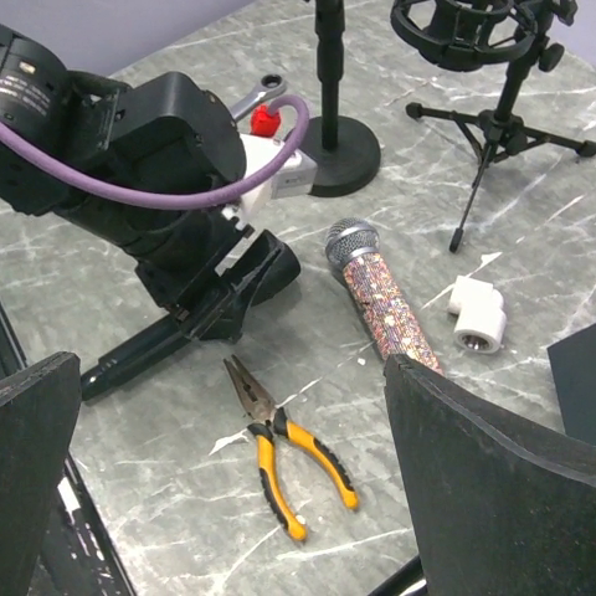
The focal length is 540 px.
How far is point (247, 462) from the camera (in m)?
0.445
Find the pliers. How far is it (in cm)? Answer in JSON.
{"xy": [272, 422], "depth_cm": 44.8}
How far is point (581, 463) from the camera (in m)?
0.072
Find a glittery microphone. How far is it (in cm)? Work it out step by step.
Location: (352, 242)
Edge pixels: (360, 311), (400, 292)
Span in pixels = √((400 - 360)² + (311 - 292)²) = 44 px
Real span ≈ 3.8 cm
Distance = focal length · real span / span in pixels = 540 · 3.8 / 44 = 46.6 cm
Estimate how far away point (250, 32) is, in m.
0.728
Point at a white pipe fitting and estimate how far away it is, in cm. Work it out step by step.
Location: (476, 301)
Edge pixels: (468, 349), (485, 282)
Span in pixels = √((485 - 468)² + (349 - 282)²) = 69 px
Real span ≈ 5.9 cm
Distance = focal length · real span / span in pixels = 540 · 5.9 / 69 = 46.2 cm
